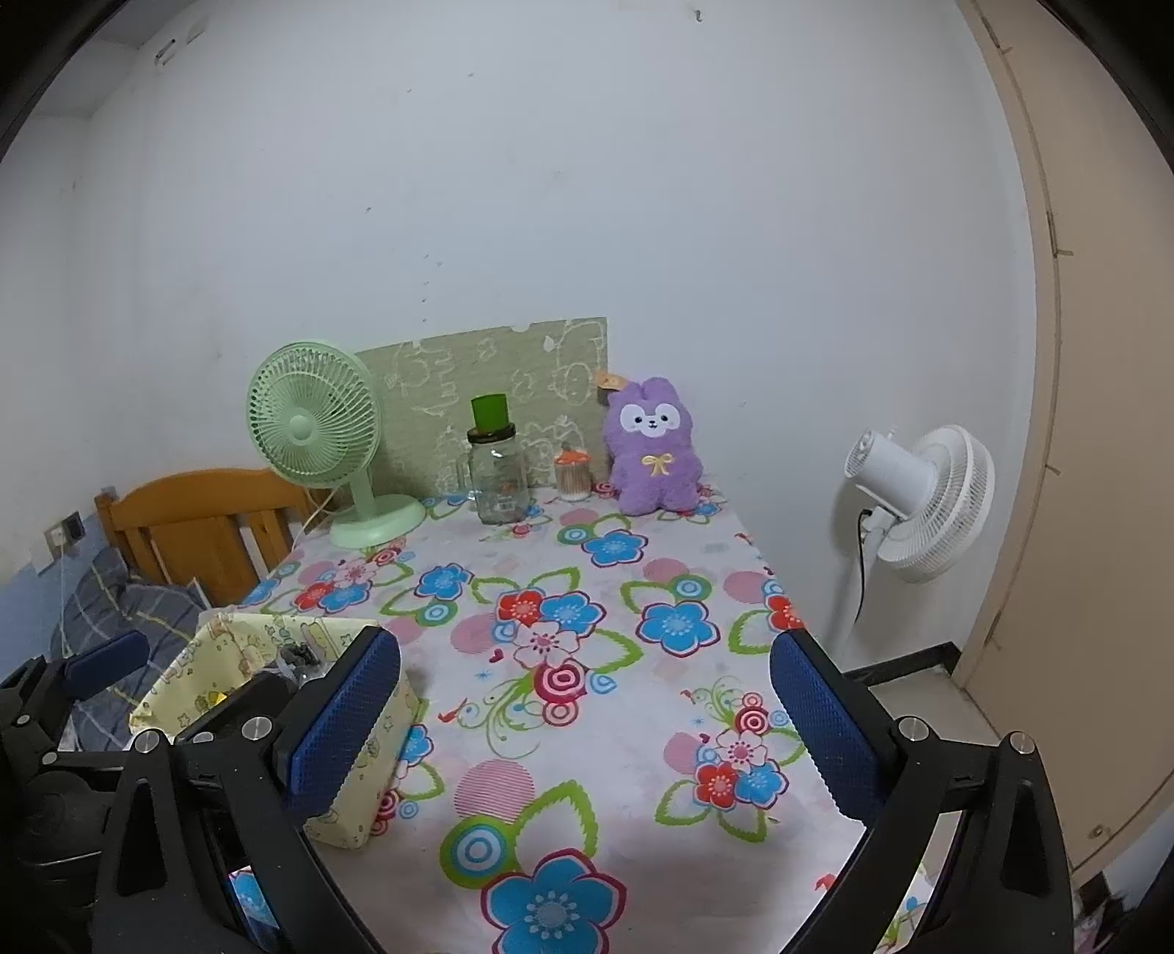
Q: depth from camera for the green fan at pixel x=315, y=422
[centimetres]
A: 52.1 cm.
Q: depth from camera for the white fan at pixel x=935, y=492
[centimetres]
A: 57.8 cm.
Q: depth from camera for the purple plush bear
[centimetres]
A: 66.1 cm.
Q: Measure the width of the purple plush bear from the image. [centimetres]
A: 12.1 cm.
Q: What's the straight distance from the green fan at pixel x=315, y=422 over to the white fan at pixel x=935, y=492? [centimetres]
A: 94.2 cm.
